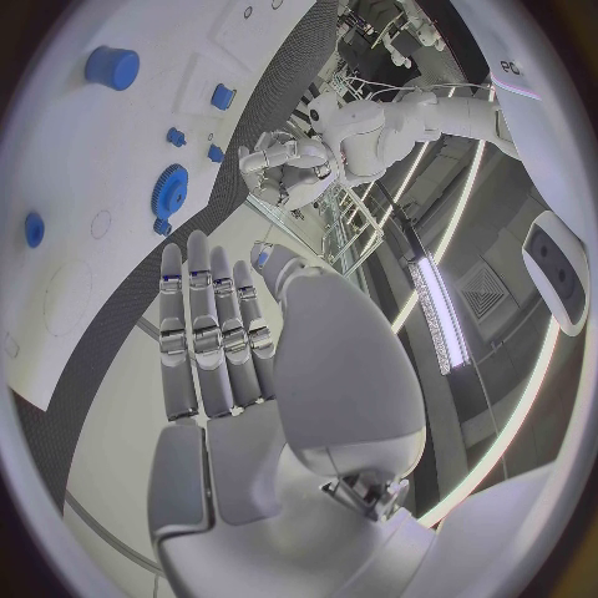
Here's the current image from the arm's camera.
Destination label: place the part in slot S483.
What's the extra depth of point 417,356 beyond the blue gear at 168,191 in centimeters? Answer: Approximately 167.4 cm.
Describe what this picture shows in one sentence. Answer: A fisheye view shows a grey and white robotic hand beside a pale tabletop holding several blue parts, with another robot hand and bright strip lights in the background.
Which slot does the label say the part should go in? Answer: Slot S483
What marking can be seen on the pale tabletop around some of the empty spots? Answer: Faint outlines, including circles, are marked on the tabletop.
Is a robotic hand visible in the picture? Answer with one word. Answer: Yes
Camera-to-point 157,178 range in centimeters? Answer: Approximately 13.9 cm.
